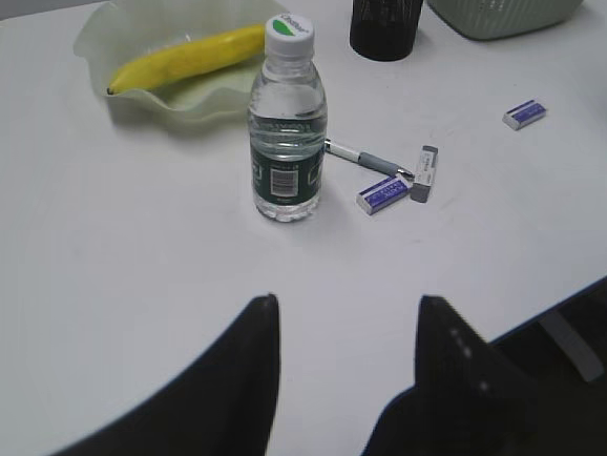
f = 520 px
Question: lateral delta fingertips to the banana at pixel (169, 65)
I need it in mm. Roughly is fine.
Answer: About 166 mm to the left, I think.

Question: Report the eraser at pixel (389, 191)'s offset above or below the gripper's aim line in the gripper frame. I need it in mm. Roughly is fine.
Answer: The gripper's vertical error to the eraser at pixel (389, 191), expressed in its own frame, is 87 mm down.

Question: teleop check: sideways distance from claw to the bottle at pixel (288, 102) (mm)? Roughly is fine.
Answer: My estimate is 37 mm to the left.

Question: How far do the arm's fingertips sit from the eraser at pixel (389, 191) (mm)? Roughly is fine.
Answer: About 344 mm.

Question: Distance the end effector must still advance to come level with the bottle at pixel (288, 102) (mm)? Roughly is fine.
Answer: Roughly 249 mm.

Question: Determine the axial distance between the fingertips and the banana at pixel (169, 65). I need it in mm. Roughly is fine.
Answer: Looks like 412 mm.

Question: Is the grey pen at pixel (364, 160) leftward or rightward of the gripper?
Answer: The answer is right.

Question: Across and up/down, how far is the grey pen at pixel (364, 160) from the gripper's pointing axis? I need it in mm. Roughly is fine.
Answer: Go 22 mm to the right and 68 mm down.

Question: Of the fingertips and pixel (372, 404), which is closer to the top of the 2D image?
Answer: The fingertips are closer to the top edge than pixel (372, 404).

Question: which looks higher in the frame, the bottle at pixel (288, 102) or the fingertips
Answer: The bottle at pixel (288, 102) is higher in the frame.

